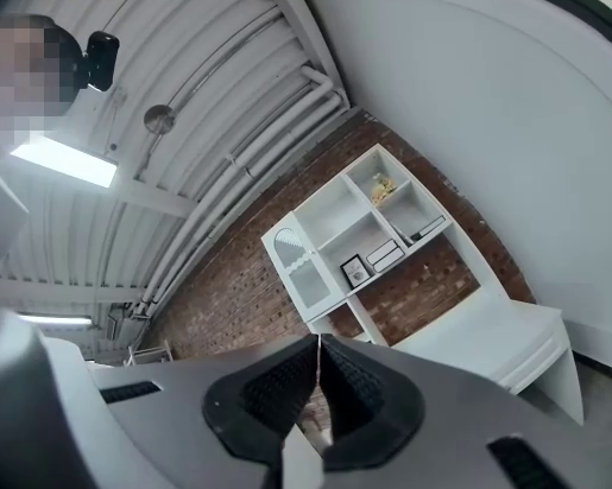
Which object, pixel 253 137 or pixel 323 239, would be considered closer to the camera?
pixel 323 239

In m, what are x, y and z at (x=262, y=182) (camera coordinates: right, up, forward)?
(-0.414, 0.581, 1.609)

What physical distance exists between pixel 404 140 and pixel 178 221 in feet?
8.103

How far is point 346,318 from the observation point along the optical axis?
1192mm

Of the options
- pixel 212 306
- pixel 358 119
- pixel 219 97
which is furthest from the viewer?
pixel 212 306

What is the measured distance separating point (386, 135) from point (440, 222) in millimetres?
950

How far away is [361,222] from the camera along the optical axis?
3.347 feet

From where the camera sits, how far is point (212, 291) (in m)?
1.905

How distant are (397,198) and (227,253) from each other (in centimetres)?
170.1

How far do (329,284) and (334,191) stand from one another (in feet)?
2.055

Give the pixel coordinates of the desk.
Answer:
(502, 340)

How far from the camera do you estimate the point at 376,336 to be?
2.927ft

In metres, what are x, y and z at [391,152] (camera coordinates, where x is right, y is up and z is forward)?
(0.668, 0.740, 1.236)

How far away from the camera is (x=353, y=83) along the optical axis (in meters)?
1.189

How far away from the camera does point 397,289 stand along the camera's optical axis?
1.074m

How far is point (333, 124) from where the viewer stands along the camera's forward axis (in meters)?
1.489

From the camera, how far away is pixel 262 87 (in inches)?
47.76

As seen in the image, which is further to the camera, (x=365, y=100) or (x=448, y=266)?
(x=365, y=100)
